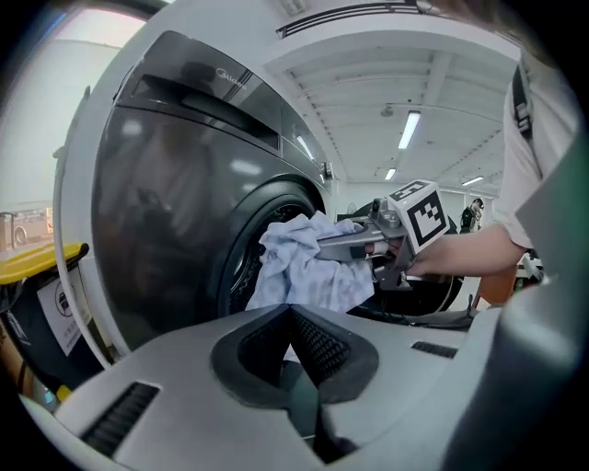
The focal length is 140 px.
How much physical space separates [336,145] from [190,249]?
417.7 centimetres

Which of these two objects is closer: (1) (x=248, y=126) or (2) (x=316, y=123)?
(1) (x=248, y=126)

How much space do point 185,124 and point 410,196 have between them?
256 mm

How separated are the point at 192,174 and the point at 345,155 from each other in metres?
4.695

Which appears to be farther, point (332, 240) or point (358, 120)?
point (358, 120)

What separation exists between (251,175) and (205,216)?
0.254 feet

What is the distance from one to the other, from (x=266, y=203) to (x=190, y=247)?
0.115 metres

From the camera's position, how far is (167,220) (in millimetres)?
93

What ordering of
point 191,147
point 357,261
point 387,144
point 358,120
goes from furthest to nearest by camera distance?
point 387,144, point 358,120, point 357,261, point 191,147

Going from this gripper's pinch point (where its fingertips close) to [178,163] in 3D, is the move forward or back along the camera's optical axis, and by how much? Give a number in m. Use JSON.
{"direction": "back", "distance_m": 0.019}

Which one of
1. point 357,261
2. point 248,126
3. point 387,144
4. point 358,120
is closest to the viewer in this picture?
point 248,126

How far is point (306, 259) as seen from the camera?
182 mm

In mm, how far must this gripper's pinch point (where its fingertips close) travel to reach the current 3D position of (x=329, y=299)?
79

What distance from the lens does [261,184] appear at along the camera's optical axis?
7.08 inches

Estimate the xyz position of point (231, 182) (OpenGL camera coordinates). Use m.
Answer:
(-0.067, 0.060, -0.140)

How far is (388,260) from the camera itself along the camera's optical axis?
0.185 meters

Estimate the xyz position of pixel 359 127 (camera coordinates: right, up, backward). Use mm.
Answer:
(1373, 2264, -2271)

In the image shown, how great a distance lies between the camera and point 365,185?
519.5 cm

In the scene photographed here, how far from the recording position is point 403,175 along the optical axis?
157.37 inches

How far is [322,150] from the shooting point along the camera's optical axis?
1.295 feet

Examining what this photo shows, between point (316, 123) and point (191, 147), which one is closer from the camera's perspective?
point (191, 147)

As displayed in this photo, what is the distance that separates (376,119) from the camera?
1882 millimetres

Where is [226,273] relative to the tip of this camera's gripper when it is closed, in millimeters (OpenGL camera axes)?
(-82, 12, -36)

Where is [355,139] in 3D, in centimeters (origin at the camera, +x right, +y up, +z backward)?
(150.4, 233.8, -276.3)

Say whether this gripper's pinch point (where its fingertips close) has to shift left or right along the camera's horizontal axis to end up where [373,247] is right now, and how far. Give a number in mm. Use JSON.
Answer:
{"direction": "right", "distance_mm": 98}

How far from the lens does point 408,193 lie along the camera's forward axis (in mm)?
152

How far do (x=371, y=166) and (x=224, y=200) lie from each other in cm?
532.1
